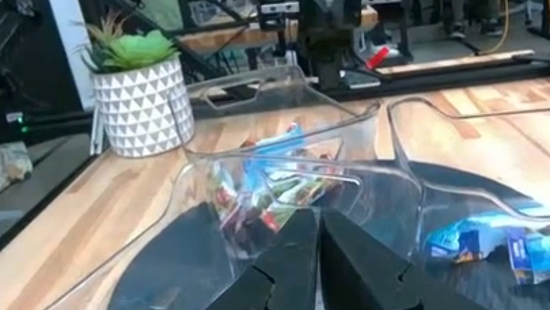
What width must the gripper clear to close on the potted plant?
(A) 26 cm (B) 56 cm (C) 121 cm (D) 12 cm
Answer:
D
